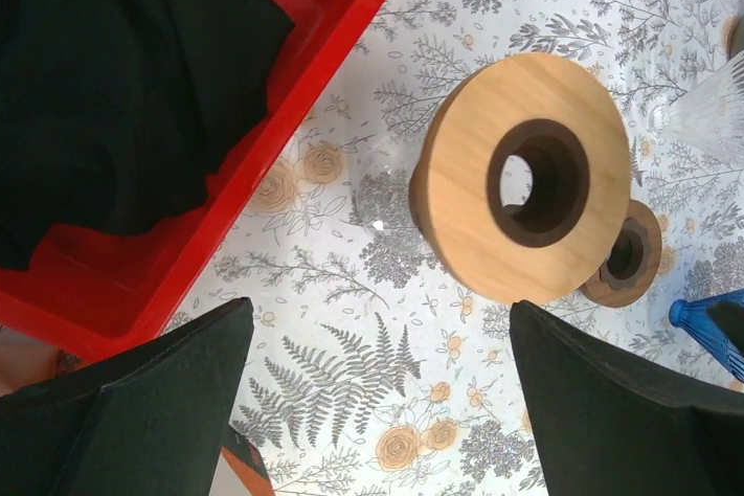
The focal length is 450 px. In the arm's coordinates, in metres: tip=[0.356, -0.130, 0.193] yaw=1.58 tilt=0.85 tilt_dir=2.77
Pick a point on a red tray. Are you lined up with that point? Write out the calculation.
Red tray: at (97, 294)
Going straight down, the gripper lands at: (282, 251)
Offset right in the picture ≈ -0.108 m
Offset up in the picture ≈ -0.017 m
Picture right, in the arm's axes = (cos(yaw), sin(yaw)) = (cos(1.58), sin(1.58)) = (-0.009, 1.000)
Picture up, in the arm's axes = (-sin(yaw), cos(yaw)) = (-1.000, -0.009)
Move = offset right × picture right + offset up × picture up = -0.108 × (-0.009, 1.000) + (-0.017) × (-1.000, -0.009) = (0.018, -0.108) m
Target = tip + move = (0.356, -0.130) + (0.018, -0.108) = (0.374, -0.238) m
Distance to move = √(0.018² + (-0.108)²) = 0.109 m
Lined up (within 0.02 m)? 0.109 ≥ 0.02, so no
